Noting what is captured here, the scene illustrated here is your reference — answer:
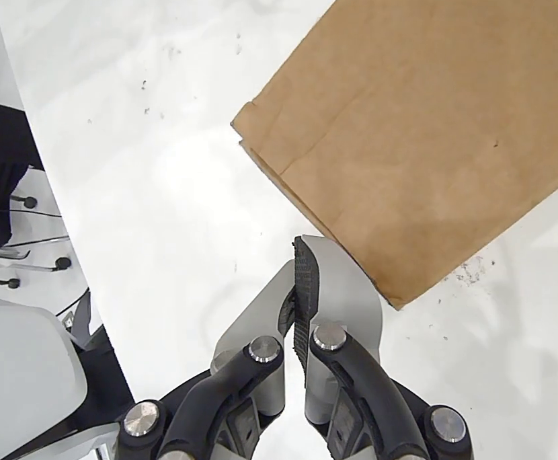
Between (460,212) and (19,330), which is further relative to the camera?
(19,330)

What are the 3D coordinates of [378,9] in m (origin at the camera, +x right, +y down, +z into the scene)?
(0.026, -0.061, 0.090)

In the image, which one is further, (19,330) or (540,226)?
(19,330)

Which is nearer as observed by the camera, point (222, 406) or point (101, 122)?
point (222, 406)

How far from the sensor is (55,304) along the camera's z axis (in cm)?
133.9

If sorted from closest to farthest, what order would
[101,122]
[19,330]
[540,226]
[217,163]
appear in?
[540,226] → [217,163] → [101,122] → [19,330]

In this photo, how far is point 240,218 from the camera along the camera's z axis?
0.710 feet

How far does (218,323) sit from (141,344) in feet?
0.284

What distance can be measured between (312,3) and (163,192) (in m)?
0.162

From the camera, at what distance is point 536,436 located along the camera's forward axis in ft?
0.422

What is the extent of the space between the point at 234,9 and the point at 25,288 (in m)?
1.687

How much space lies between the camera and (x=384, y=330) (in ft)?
0.549

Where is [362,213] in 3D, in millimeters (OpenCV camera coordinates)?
(22, -4, 95)

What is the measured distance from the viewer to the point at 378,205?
0.303 ft

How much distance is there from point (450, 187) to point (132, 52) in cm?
28.0

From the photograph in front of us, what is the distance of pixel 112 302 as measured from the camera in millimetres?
286

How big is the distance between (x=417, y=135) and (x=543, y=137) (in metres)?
0.030

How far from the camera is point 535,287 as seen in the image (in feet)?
0.433

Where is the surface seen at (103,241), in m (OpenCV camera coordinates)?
(-0.157, 0.011, 0.292)

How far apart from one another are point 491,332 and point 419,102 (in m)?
0.117

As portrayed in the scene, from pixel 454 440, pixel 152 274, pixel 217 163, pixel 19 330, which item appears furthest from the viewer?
pixel 19 330

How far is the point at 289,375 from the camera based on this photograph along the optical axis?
0.644 ft

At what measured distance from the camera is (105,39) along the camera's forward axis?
288 millimetres
